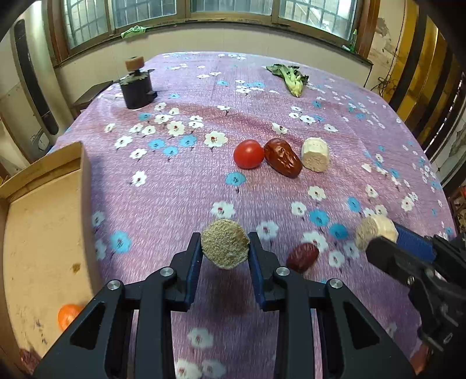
What does the red fruit at 248,155 measure across?
(A) 82 mm
(B) 19 mm
(C) 50 mm
(D) 30 mm
Answer: D
Is the tan round chunk at 224,240 small enough across to fit a 13 mm opening?
(A) No
(B) Yes
Answer: A
Estimate the true distance between the red fruit at 248,155 and the purple flowered cloth at 170,178.
(A) 84 mm
(B) 155 mm
(C) 24 mm
(D) 45 mm
Answer: A
Which of the red fruit at 248,155 or the green vegetable at 295,79 is the shorter distance from the camera?
(A) the red fruit
(B) the green vegetable
Answer: A
